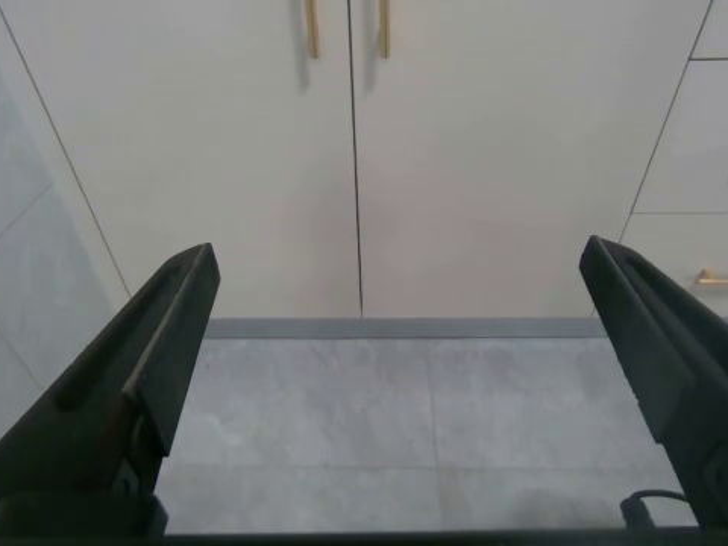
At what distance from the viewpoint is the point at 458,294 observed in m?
0.865

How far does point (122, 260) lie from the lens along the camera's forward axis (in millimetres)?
801

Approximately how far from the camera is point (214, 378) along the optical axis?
0.944m

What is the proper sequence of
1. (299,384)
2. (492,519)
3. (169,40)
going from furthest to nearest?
1. (299,384)
2. (492,519)
3. (169,40)

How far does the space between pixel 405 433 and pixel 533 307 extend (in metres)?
0.319

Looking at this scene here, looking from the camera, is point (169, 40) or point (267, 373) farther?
point (267, 373)

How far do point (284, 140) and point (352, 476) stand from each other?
21.17 inches

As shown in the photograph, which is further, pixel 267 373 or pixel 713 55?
pixel 267 373

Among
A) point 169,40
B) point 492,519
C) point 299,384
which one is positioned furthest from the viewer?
point 299,384

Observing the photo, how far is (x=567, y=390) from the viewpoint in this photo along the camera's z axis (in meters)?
0.906

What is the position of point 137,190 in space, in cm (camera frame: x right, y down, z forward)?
(-32.9, -12.0, 71.4)

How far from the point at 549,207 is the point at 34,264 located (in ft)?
2.407

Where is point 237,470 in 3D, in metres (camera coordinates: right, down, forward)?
(-0.210, 0.327, 0.810)

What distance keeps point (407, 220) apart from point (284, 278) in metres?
0.233

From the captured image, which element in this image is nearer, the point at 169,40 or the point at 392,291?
the point at 169,40

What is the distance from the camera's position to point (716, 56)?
59.3 centimetres

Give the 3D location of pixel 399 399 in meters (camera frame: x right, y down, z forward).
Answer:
(0.065, 0.232, 0.906)

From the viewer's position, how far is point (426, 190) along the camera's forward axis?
720 mm

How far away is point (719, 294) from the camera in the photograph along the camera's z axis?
0.870 meters

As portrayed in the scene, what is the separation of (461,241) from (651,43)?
355mm

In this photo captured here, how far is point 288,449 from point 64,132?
587 mm

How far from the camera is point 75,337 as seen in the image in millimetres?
750

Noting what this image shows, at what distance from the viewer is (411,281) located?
0.845 meters
